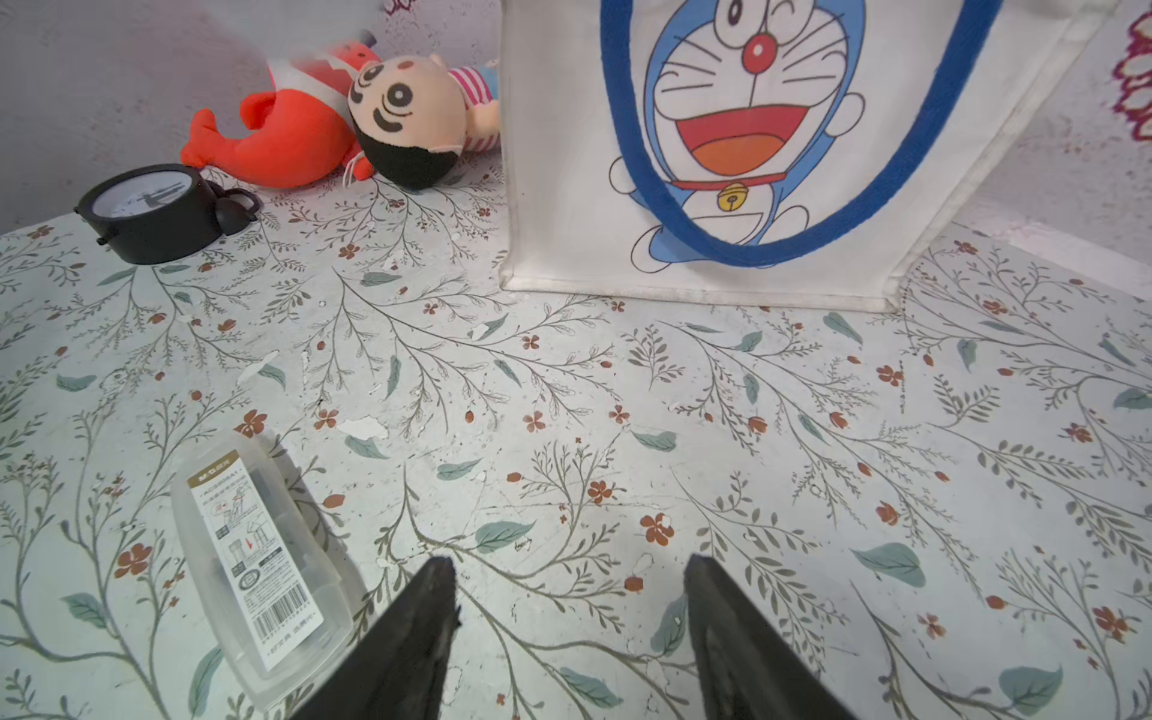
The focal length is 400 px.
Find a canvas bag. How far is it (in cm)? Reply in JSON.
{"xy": [801, 128], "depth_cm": 24.5}
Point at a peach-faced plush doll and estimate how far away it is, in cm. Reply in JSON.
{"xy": [426, 111], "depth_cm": 36.1}
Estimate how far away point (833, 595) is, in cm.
20.1
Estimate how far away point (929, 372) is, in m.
0.285
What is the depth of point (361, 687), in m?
0.062
